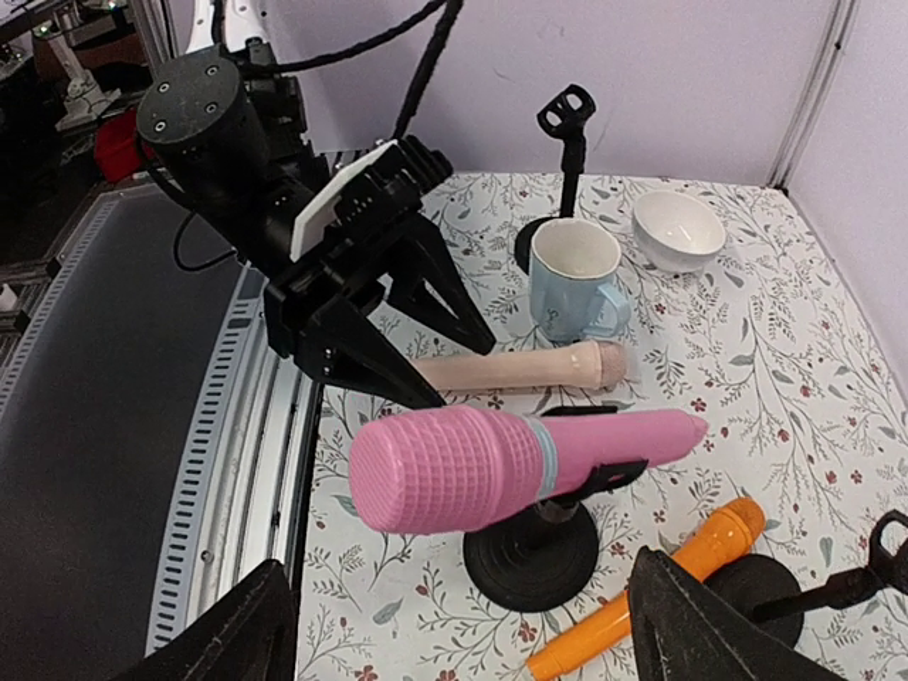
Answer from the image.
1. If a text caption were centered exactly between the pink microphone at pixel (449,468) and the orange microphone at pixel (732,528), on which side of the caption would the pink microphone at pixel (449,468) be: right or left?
Left.
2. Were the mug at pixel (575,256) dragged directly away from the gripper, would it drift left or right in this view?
Right.
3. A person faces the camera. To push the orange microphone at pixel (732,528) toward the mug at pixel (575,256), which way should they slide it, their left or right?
Right.
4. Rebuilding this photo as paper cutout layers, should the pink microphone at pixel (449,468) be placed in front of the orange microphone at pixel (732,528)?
Yes.
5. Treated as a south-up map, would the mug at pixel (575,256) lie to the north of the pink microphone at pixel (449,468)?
No.
